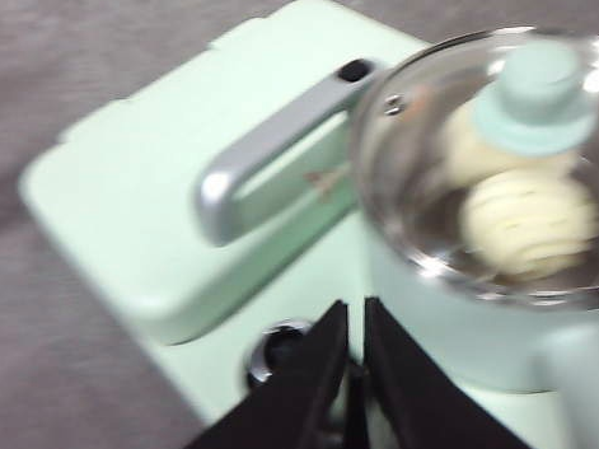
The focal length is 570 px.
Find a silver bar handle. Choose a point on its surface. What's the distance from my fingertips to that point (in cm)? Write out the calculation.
Where the fingertips would meet: at (358, 318), depth ≈ 12.3 cm
Silver bar handle: at (336, 93), depth ≈ 31.4 cm
Forward = object depth − fingertip depth = 31.4 − 12.3 = 19.1 cm
Right of the fingertips ≈ -1.0 cm
Down from the fingertips ≈ -7.8 cm
Distance = √(forward² + right² + down²) = √(19.1² + (-1.0)² + (-7.8)²) = 20.7 cm
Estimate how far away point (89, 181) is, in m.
0.341
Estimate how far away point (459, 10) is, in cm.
57.2
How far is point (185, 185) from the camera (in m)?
0.330
